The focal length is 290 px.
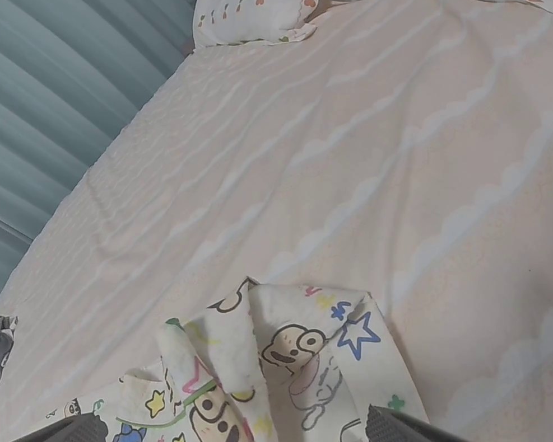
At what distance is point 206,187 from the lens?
13.95 inches

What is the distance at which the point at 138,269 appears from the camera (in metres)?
0.34

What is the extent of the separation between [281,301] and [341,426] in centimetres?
7.5

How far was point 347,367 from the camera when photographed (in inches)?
5.68

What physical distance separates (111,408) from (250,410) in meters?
0.19

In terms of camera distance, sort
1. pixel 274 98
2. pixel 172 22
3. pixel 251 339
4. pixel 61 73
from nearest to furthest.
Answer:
pixel 251 339
pixel 274 98
pixel 61 73
pixel 172 22

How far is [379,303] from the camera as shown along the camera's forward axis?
0.529 feet

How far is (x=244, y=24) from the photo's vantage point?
602mm

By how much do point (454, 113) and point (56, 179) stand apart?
166.2 cm

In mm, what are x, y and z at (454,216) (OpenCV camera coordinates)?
(109, -6, 169)

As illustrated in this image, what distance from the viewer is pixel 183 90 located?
74.2cm

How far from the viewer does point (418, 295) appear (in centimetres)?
15.3

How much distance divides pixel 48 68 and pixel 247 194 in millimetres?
1439

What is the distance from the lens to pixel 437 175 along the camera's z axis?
0.628 feet

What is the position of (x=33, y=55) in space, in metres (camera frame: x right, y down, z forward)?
(-1.054, -0.828, 0.972)

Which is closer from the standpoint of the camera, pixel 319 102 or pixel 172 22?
pixel 319 102

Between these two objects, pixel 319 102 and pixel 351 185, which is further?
pixel 319 102

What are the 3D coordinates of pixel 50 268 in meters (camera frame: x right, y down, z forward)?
(-0.615, 0.112, 0.635)

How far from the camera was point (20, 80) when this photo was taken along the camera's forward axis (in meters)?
0.98

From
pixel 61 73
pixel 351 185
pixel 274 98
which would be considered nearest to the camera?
pixel 351 185

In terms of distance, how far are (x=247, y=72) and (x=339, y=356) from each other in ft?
1.74

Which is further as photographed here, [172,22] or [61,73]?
[172,22]

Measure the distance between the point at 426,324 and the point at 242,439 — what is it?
109 mm
